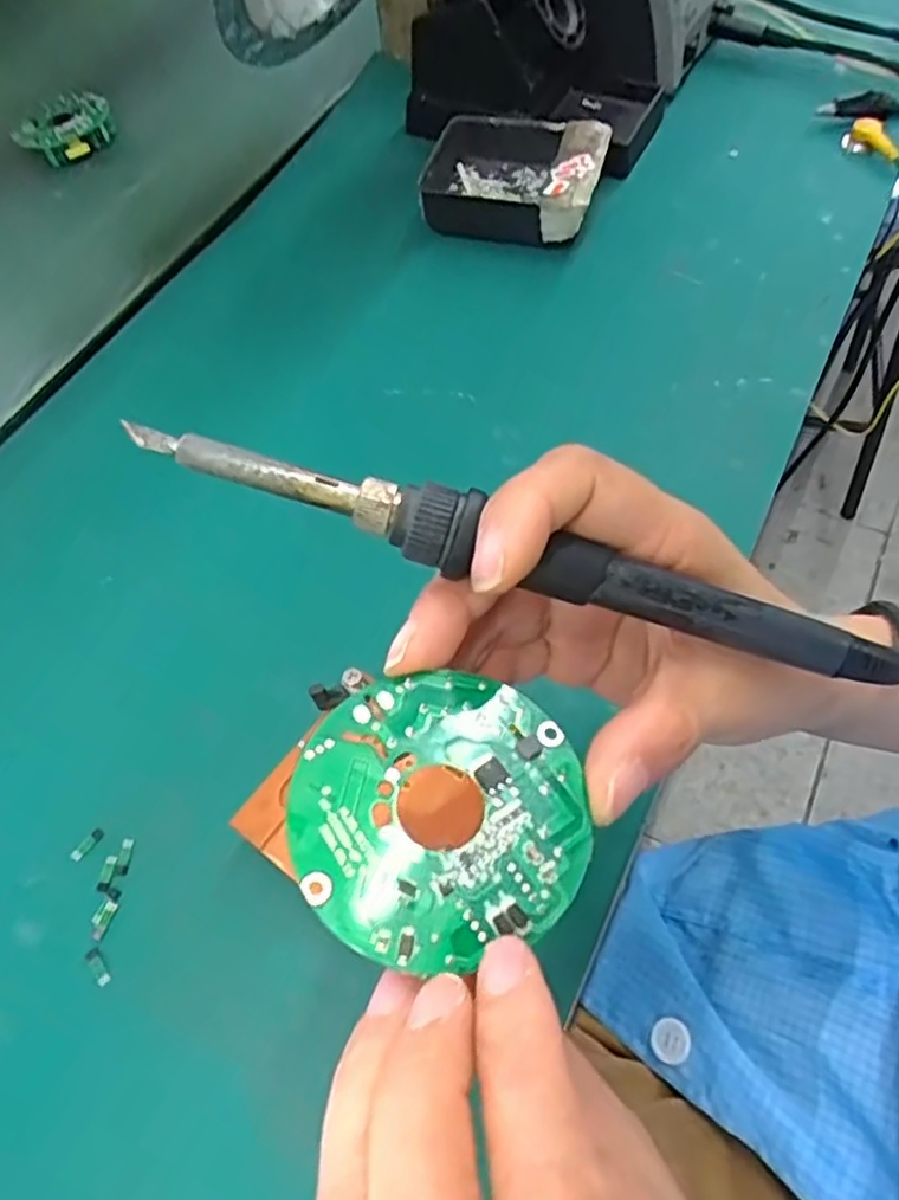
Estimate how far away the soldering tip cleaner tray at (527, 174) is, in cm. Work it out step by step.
Endpoints: (419, 180), (600, 180)
Physical size: about 10.3 cm
Apparent size = 600 - 419 = 181 px
Focal length: about 760 px
Depth = focal length * physical size / apparent size = 760 * 10.3 / 181 = 43.2 cm
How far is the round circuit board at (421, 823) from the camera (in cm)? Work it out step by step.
Endpoints: (286, 823), (592, 823)
Physical size: about 6.7 cm
Apparent size = 592 - 286 = 306 px
Depth = focal length * physical size / apparent size = 760 * 6.7 / 306 = 16.6 cm
